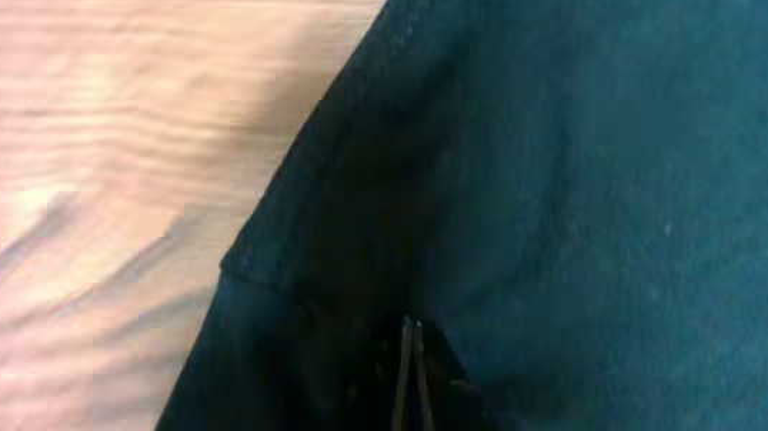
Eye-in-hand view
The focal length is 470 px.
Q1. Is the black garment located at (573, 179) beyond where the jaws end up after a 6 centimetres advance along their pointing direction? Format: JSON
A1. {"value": false}

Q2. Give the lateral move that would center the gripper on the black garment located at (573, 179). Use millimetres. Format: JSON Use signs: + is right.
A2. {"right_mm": 38}

